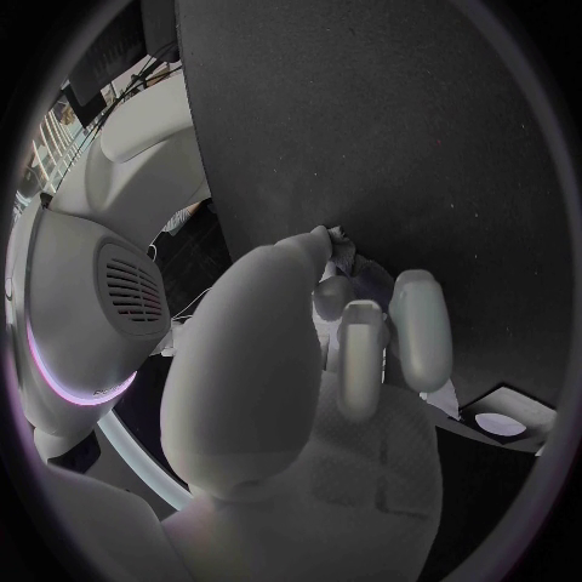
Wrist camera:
the spot at (x=340, y=143) camera depth: 65 millimetres
est. distance the spot at (x=187, y=285) to the spot at (x=257, y=150): 1341 millimetres
range delta the spot at (x=187, y=285) minus the spot at (x=272, y=166): 1061 millimetres
range the spot at (x=175, y=160) to the spot at (x=272, y=166): 200 millimetres
